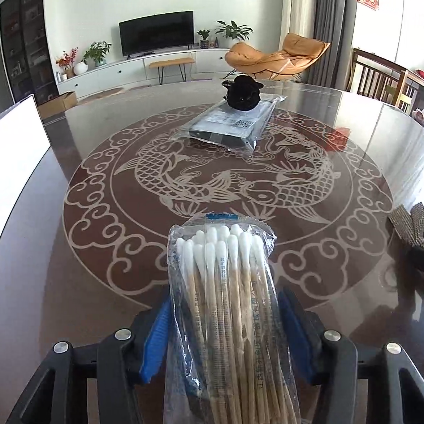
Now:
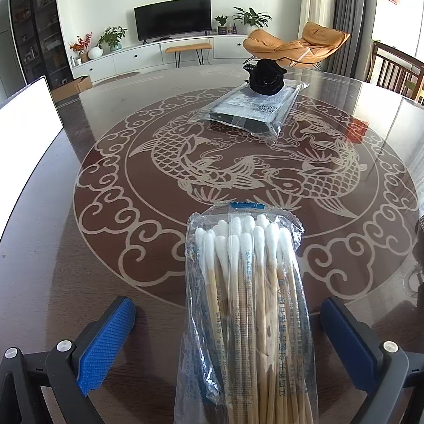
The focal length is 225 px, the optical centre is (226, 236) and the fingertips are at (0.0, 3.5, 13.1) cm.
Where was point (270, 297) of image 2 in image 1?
[245, 298]
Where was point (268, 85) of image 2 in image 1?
[244, 101]
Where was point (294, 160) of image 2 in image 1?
[269, 173]
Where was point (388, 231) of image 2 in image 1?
[362, 234]
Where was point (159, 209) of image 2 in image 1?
[143, 223]
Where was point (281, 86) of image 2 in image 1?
[257, 101]
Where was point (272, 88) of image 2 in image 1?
[249, 104]
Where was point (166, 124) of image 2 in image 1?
[148, 142]
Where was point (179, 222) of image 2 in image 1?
[161, 235]
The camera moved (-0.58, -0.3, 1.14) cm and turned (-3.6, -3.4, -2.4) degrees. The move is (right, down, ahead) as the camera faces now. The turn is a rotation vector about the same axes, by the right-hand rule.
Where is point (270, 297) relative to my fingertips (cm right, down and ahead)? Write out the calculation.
Match in image 1: (245, 298)
Lens distortion: too large to triangulate
Depth by eye ≈ 8.4 cm
Right of the camera = (x - centre x) * depth / focal length = (270 - 226) * 8.4 / 225 = 1.6 cm
Down from the camera = (y - centre y) * depth / focal length = (297 - 236) * 8.4 / 225 = 2.3 cm
From the fingertips = (right, down, depth) - fingertips = (1.6, 2.3, 8.4) - (0.0, 3.5, 13.1) = (1.6, -1.2, -4.7) cm
Is that point where the fingertips would close? no
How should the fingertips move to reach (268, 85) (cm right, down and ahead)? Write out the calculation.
Match in image 1: (244, 101)
Lens distortion: too large to triangulate
Depth by eye ≈ 22.8 cm
Right of the camera ≈ 5.2 cm
Down from the camera ≈ -18.6 cm
From the fingertips = (right, down, depth) - fingertips = (5.2, -18.6, 22.8) - (0.0, 3.5, 13.1) = (5.2, -22.1, 9.7) cm
Is that point where the fingertips would close? no
